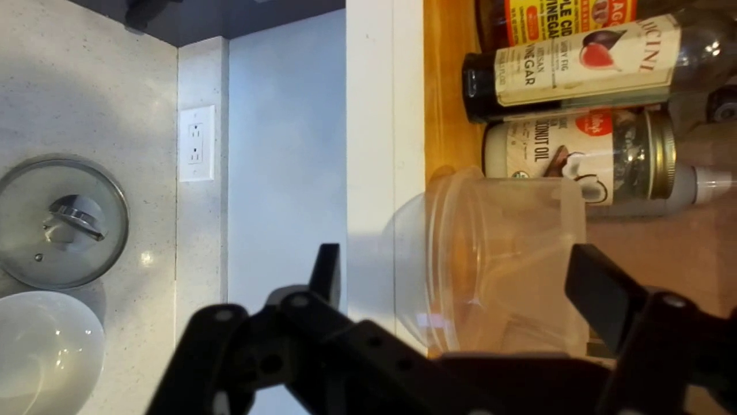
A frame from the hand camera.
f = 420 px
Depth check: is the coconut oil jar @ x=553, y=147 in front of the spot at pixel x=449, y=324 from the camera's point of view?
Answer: No.
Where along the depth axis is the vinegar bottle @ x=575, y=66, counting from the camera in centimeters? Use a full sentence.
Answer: The vinegar bottle @ x=575, y=66 sits 27.6 cm from the camera.
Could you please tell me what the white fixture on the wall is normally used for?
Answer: Plugging in electrical devices
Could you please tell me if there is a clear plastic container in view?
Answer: Yes, there is.
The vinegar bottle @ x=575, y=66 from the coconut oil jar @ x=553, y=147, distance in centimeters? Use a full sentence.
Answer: The estimated distance from the coconut oil jar @ x=553, y=147 to the vinegar bottle @ x=575, y=66 is 7.2 cm.
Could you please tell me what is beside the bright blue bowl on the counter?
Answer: The bowl on the counter is white rather than bright blue, and a round glass lid is beside it.
